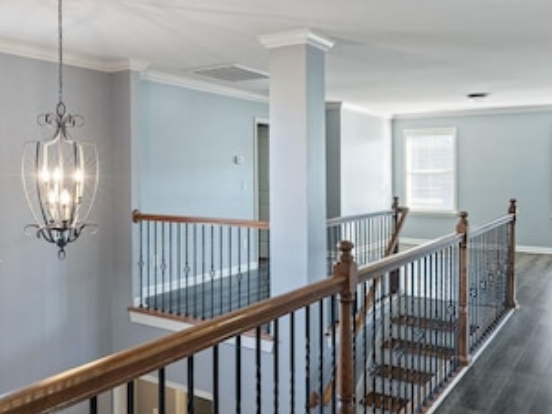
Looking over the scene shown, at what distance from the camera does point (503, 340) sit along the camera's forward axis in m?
4.30

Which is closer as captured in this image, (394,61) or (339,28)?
(339,28)

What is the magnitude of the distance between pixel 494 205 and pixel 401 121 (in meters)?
2.20

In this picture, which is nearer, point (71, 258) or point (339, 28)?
point (339, 28)

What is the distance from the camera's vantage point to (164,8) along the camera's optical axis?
3.57m

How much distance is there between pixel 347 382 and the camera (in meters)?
2.33

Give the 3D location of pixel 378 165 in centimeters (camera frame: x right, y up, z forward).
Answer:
(179, 74, 950)

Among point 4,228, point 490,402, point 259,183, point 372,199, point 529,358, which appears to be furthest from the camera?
point 372,199

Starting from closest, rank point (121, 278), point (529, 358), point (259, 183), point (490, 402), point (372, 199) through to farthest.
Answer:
point (490, 402) < point (529, 358) < point (121, 278) < point (259, 183) < point (372, 199)

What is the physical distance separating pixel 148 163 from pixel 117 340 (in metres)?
1.80

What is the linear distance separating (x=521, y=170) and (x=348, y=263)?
7489 millimetres

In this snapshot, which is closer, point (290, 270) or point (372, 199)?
point (290, 270)

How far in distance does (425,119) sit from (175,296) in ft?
19.3

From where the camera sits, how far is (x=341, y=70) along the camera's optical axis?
18.4 ft

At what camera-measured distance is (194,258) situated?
6.13 metres

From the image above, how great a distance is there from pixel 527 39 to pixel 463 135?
4986 millimetres

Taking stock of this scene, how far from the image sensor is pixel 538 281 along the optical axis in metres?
6.49

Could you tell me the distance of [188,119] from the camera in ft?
20.6

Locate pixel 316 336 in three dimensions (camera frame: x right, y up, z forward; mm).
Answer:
(314, -994, 4273)

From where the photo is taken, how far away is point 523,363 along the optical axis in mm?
3782

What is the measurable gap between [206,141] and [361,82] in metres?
1.97

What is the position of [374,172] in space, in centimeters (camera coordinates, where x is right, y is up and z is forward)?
(170, 61, 936)

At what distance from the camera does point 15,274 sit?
4.71 metres
